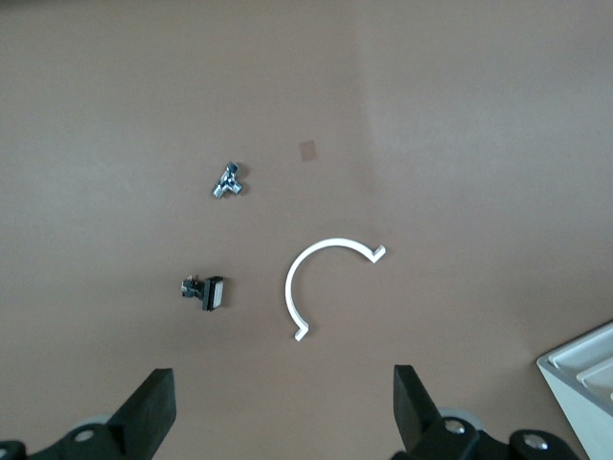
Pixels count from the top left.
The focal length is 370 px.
Q: how far are the fingertips from the white curved strip near x=374, y=256 in millimeters? Answer in JSON.

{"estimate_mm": 421}

